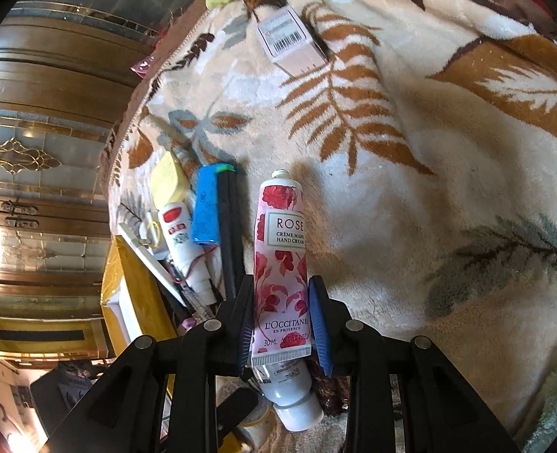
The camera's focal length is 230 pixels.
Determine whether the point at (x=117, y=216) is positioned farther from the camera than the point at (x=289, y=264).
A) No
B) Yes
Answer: B
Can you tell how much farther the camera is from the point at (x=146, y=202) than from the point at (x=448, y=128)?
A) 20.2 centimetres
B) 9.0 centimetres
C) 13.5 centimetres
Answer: A
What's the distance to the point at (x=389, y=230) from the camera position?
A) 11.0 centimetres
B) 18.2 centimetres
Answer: A
